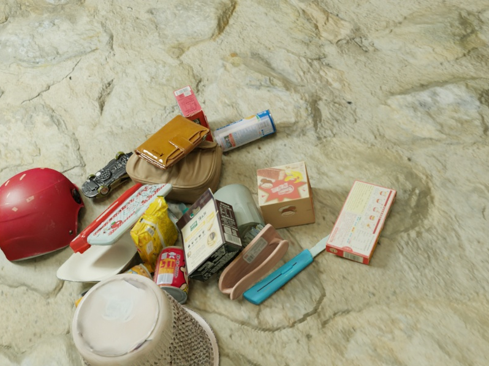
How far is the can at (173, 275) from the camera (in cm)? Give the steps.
Endpoints: (174, 246), (181, 304)
Physical span ≈ 10.9 cm
Span in the image = sqrt((181 - 174)^2 + (304 - 246)^2) = 58 px
Focal length ≈ 560 px
Distance = focal length * physical span / span in the image = 560 * 10.9 / 58 = 105.2 cm
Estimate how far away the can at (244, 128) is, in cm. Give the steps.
Endpoints: (216, 142), (272, 120)
Physical span ≈ 13.3 cm
Span in the image = sqrt((272 - 216)^2 + (142 - 120)^2) = 60 px
Distance = focal length * physical span / span in the image = 560 * 13.3 / 60 = 124.1 cm
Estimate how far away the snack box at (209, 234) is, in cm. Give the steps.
Endpoints: (199, 196), (217, 272)
Physical span ≈ 14.0 cm
Span in the image = sqrt((217 - 199)^2 + (272 - 196)^2) = 78 px
Distance = focal length * physical span / span in the image = 560 * 14.0 / 78 = 100.5 cm
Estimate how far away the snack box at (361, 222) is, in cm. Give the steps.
Endpoints: (376, 185), (346, 258)
Physical span ≈ 14.2 cm
Span in the image = sqrt((376 - 346)^2 + (258 - 185)^2) = 79 px
Distance = focal length * physical span / span in the image = 560 * 14.2 / 79 = 100.7 cm
